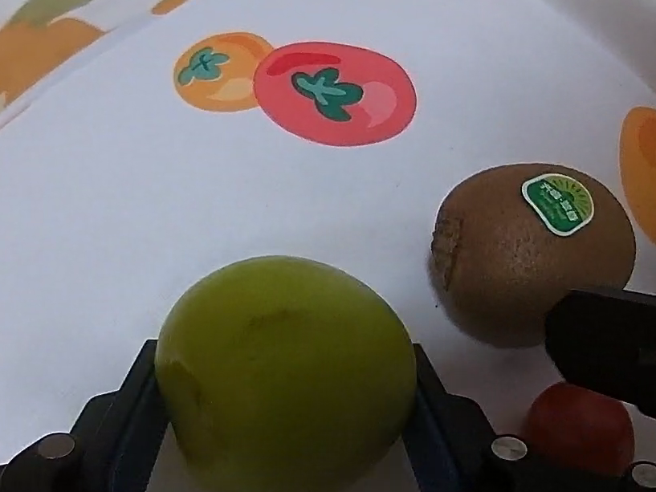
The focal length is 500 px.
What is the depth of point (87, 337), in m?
0.130
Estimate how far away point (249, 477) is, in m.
0.078
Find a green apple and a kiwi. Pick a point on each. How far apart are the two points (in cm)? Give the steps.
Green apple: pixel (285, 367), depth ~ 8.0 cm
Kiwi: pixel (508, 251), depth ~ 10.6 cm
Difference across the image ~ 5.5 cm
Depth difference = 10.6 - 8.0 = 2.6 cm
Total distance = sqrt(difference across the image**2 + depth difference**2) = sqrt(5.5**2 + 2.6**2) = 6.1 cm
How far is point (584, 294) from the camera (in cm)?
7.3
